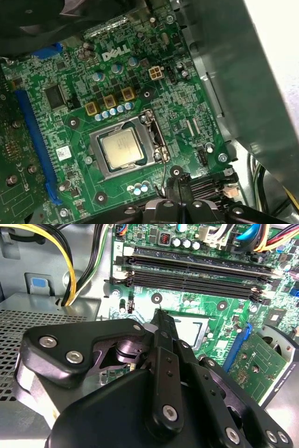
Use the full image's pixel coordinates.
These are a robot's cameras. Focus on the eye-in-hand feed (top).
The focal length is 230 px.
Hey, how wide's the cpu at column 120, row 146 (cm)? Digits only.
3.3

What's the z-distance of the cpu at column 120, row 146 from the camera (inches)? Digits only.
8.1

